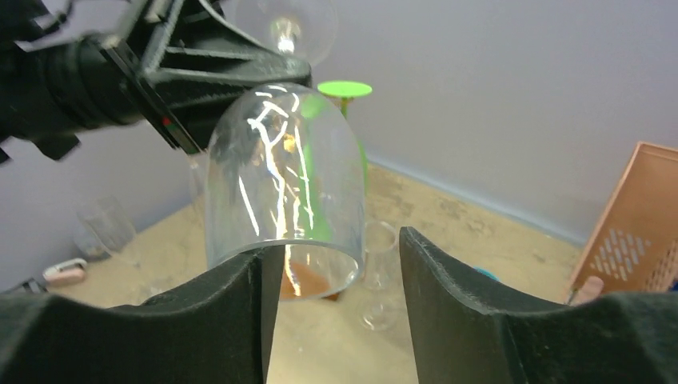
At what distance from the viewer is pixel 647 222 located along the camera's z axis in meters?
0.46

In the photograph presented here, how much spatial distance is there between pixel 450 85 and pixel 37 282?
2.959ft

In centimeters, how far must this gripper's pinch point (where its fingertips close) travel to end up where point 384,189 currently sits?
68.6

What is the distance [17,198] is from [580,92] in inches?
38.66

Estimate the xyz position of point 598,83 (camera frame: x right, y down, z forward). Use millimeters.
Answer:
(391, -176, 530)

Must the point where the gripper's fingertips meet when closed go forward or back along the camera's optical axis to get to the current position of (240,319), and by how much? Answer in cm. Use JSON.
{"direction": "back", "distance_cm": 6.4}

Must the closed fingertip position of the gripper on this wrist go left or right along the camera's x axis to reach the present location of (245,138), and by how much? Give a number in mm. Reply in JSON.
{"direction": "left", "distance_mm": 41}

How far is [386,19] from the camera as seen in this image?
2.339ft

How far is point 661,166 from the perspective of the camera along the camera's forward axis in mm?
415

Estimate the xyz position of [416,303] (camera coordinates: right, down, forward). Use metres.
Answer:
(0.024, 0.035, 0.116)

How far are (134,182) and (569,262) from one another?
2.918ft

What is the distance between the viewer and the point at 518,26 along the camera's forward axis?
563mm

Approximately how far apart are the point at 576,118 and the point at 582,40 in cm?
12.2

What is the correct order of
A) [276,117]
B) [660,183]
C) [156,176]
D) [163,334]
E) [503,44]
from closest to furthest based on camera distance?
1. [163,334]
2. [276,117]
3. [660,183]
4. [503,44]
5. [156,176]

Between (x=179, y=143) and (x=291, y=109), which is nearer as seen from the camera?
(x=291, y=109)

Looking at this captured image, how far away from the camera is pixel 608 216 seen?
452 millimetres

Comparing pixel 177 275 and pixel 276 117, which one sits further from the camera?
pixel 177 275

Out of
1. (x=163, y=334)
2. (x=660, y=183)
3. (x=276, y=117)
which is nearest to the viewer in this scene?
(x=163, y=334)

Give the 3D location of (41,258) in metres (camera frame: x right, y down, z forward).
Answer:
(-0.601, 0.121, 0.679)

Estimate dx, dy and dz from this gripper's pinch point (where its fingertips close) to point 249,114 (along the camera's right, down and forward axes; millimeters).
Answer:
(-41, -52, 4)

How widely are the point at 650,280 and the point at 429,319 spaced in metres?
0.56

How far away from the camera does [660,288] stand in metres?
0.42

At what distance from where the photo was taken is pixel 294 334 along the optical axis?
553mm

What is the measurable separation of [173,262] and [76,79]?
561 mm

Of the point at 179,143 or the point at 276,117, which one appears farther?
the point at 179,143

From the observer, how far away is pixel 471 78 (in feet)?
2.16

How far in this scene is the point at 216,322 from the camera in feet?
0.23
